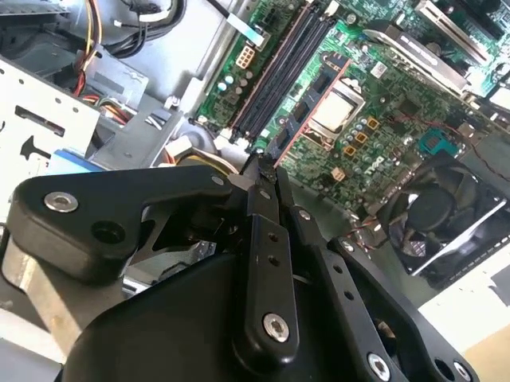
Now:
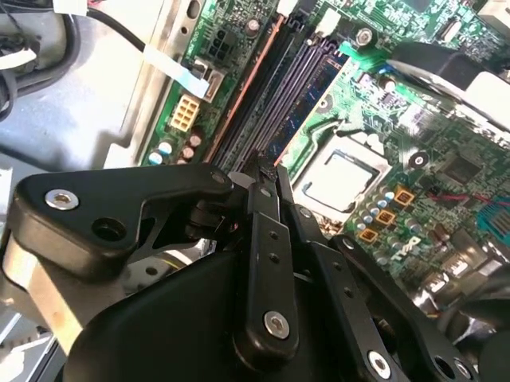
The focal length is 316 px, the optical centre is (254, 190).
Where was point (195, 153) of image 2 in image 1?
[248, 83]
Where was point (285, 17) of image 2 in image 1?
[309, 3]
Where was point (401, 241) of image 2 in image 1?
[371, 157]
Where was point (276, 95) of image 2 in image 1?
[299, 50]
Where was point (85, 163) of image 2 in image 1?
[169, 92]
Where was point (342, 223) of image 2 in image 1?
[333, 141]
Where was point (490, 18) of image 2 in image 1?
[419, 12]
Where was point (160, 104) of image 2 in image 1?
[227, 54]
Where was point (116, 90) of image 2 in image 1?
[199, 43]
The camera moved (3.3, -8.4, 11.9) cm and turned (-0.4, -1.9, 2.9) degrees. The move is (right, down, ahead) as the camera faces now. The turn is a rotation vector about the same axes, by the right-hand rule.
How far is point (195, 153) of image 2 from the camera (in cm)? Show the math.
Same point in image 1: (248, 83)
Lens distortion: small
With the camera's turn undone = (248, 83) rotated by (0.4, 1.9, -2.9) degrees = (253, 81)
Parallax in y = 81 − 153 = -72 px
Pixels from centre = 81 − 190 = -109 px
Depth = (focal length × move down − pixels from centre × move ahead) / parallax = (316 × (-8.4) − (-109) × 11.9) / (-72) = (-2654.4 − (-1297.1)) / (-72) = -1357.3 / (-72) = 18.9 cm
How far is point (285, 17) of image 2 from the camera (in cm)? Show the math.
Same point in image 1: (309, 3)
Lens distortion: small
With the camera's turn undone = (309, 3) rotated by (0.4, 1.9, -2.9) degrees = (310, -4)
Parallax in x = 310 − 285 = 25 px
Pixels from centre = 310 − 254 = 56 px
Depth = (focal length × move right − pixels from centre × move ahead) / parallax = (316 × 3.3 − 56 × 11.9) / 25 = (1042.8 − 666.4) / 25 = 376.4 / 25 = 15.1 cm
